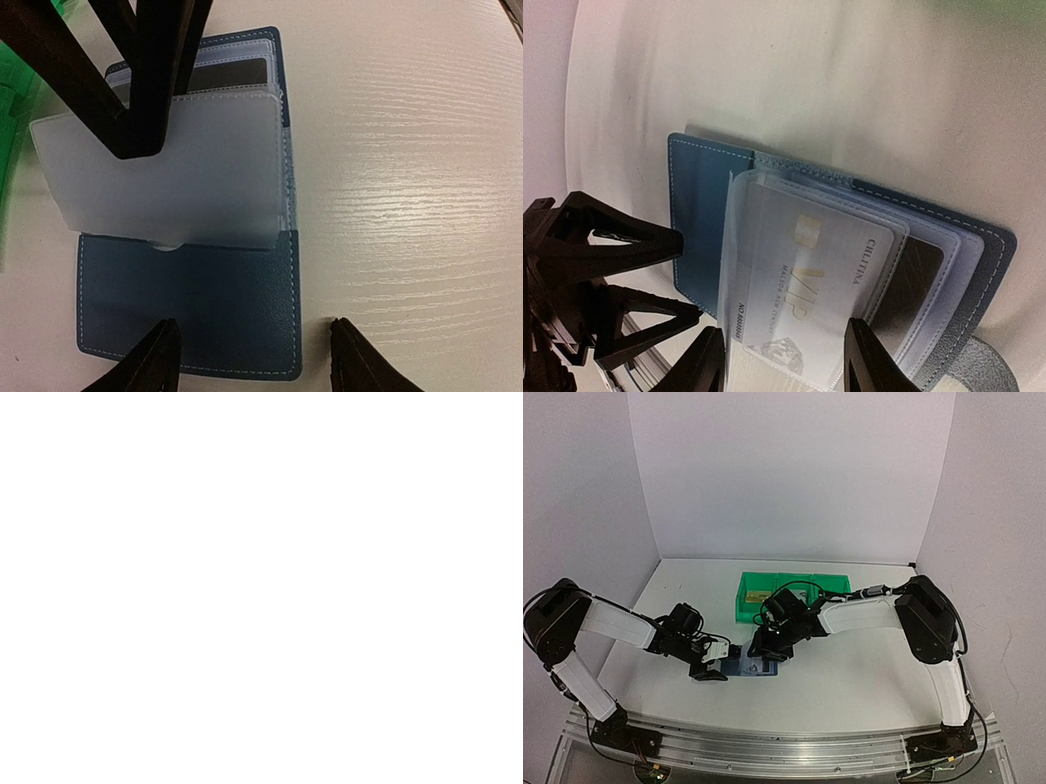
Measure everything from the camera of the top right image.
Prompt: Which is nearer to the camera, would you say: the black card at (918, 278) or the surface at (749, 22)?
[A] the black card at (918, 278)
[B] the surface at (749, 22)
Response: A

Prompt: Please compare the surface at (928, 12) and the silver-grey credit card at (818, 273) and say which is nearer to the camera.
[A] the surface at (928, 12)
[B] the silver-grey credit card at (818, 273)
Response: A

Prompt: distance from camera to the surface at (874, 283)?
[A] 9 centimetres
[B] 13 centimetres
Response: A

